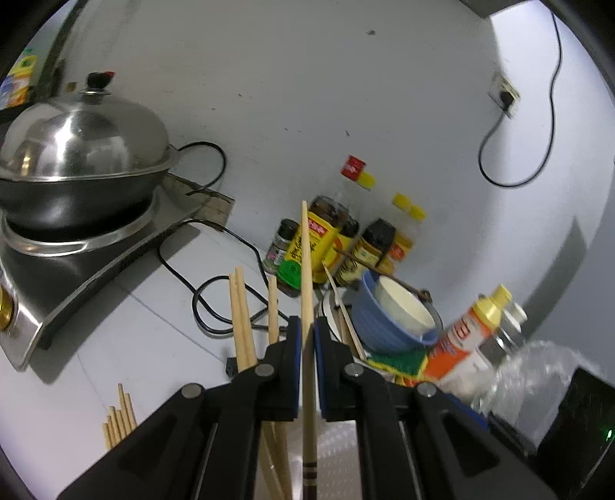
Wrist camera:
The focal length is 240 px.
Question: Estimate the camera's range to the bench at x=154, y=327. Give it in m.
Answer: approximately 0.25 meters

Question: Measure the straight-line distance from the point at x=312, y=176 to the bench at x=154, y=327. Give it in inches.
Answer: approximately 15 inches

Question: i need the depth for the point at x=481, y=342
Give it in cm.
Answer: approximately 25 centimeters

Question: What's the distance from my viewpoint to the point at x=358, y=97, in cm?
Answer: approximately 37 centimeters

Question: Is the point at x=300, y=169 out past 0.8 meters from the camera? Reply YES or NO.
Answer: NO

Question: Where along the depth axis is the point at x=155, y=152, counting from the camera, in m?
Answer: approximately 0.23 meters

